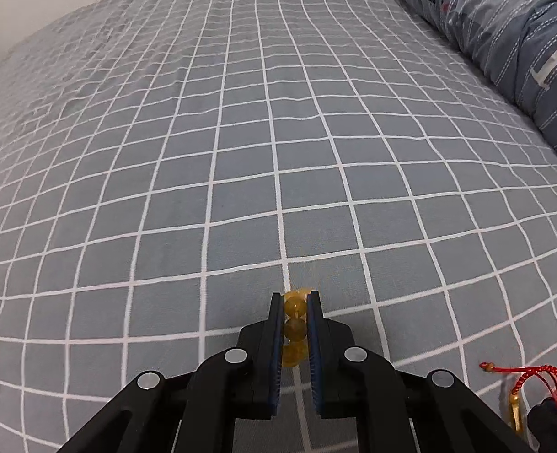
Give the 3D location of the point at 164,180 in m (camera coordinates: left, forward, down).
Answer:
(0.090, 0.208, -0.037)

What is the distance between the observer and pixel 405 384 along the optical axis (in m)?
0.07

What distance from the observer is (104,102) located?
0.29 m

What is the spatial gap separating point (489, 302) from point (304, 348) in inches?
5.17

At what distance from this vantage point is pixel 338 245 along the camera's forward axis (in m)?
0.17

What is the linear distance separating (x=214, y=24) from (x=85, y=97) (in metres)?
0.26

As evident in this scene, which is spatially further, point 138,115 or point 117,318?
point 138,115

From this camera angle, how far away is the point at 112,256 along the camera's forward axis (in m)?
0.17

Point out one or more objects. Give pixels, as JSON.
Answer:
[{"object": "cord", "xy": [540, 372]}, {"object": "amber bead bracelet", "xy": [295, 328]}]

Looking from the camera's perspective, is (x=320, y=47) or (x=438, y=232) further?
(x=320, y=47)

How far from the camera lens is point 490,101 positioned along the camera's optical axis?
297mm

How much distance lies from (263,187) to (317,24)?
1.282 feet

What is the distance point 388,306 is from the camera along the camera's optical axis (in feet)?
0.48

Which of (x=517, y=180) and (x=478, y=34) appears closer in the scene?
(x=517, y=180)

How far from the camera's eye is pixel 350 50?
13.53 inches

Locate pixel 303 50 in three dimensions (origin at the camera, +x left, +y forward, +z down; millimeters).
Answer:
(-32, 338, -247)

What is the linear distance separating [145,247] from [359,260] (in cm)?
13.9

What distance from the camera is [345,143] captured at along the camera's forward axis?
8.92 inches
